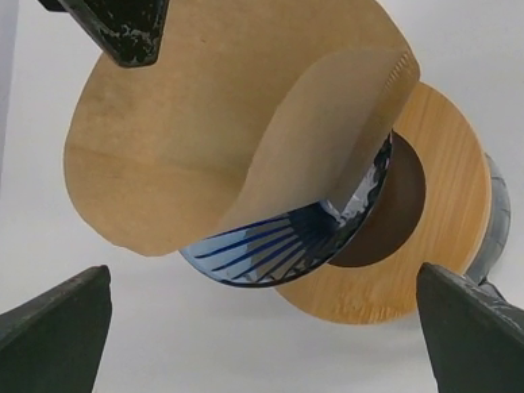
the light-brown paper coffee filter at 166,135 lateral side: left
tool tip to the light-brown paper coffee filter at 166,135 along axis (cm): 6.1
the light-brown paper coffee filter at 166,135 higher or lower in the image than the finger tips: higher
